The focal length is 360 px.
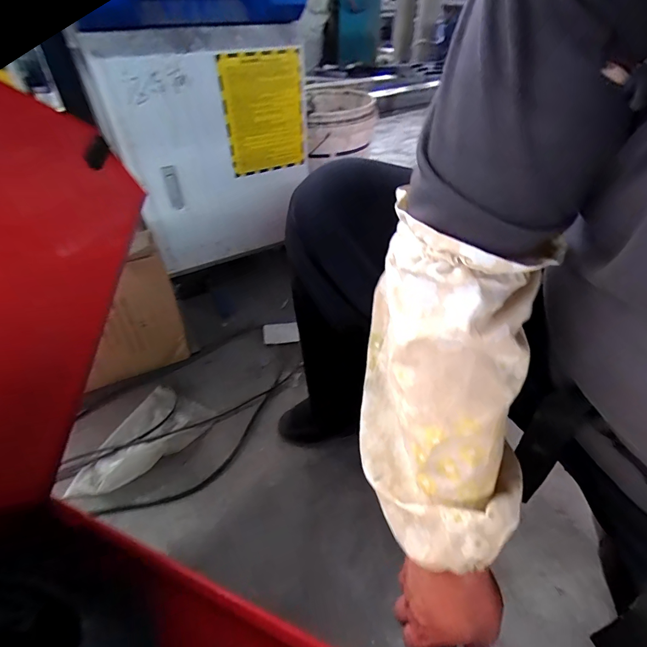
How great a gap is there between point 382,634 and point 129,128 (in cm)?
94.7

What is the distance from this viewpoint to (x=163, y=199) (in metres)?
0.770

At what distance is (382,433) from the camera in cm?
33.3

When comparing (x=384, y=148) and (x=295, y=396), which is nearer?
(x=295, y=396)

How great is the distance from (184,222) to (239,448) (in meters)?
0.522

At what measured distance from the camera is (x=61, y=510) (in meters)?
0.466

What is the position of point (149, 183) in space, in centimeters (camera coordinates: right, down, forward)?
(-34.6, -27.9, 72.5)

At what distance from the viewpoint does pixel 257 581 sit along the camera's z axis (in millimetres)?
515

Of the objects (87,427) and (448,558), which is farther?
(87,427)

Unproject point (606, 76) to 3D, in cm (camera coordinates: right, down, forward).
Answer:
(11.9, -10.4, 15.4)

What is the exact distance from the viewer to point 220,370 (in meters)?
0.811

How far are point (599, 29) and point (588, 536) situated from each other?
678mm

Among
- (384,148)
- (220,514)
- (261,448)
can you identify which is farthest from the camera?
(384,148)

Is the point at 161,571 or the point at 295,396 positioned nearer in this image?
the point at 161,571

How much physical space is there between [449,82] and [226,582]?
0.623 m

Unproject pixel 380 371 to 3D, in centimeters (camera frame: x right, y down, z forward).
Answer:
(5.4, 4.5, 34.0)

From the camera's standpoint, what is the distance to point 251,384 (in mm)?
771

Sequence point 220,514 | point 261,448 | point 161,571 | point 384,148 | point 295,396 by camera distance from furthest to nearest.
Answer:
point 384,148 > point 295,396 > point 261,448 > point 220,514 > point 161,571

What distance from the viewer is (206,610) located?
40.2cm

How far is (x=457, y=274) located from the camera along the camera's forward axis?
0.224 m

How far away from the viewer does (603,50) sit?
15.0 cm

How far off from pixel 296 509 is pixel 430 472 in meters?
0.387

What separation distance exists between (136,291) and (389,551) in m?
0.612
